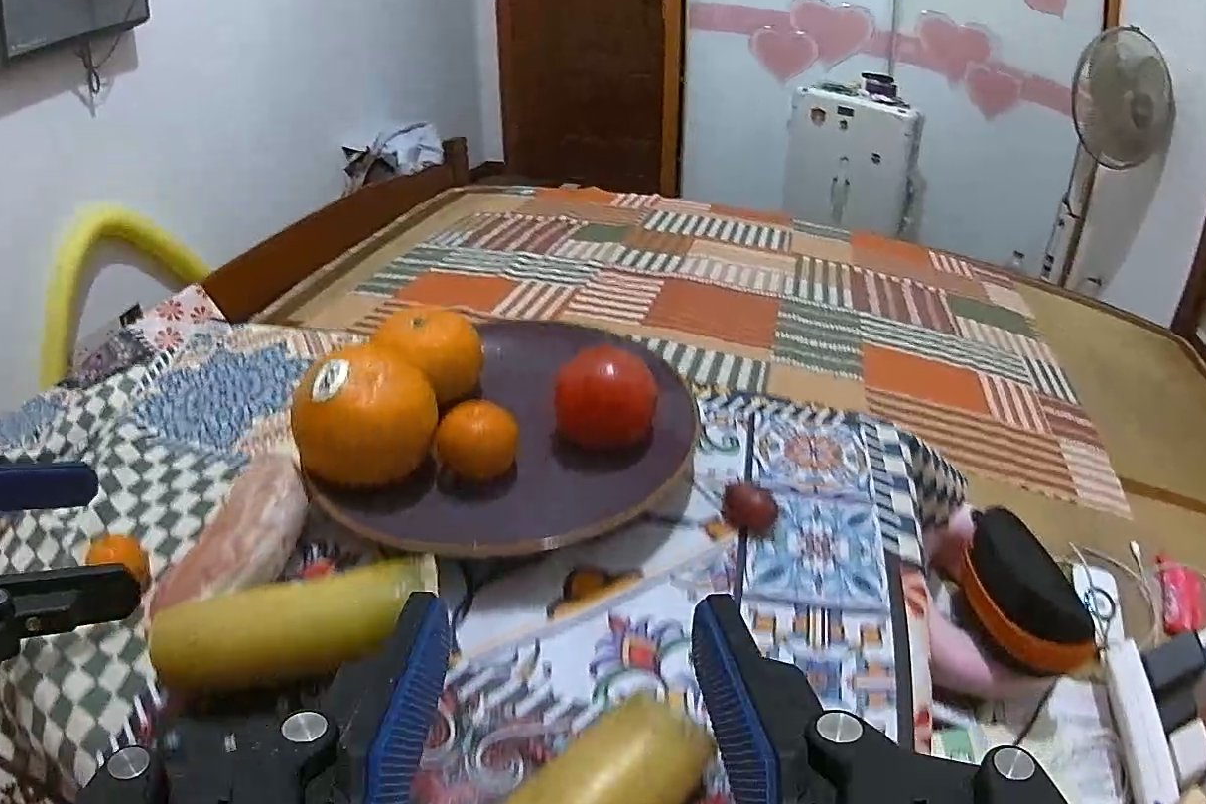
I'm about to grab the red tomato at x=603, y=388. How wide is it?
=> ~4.7 cm
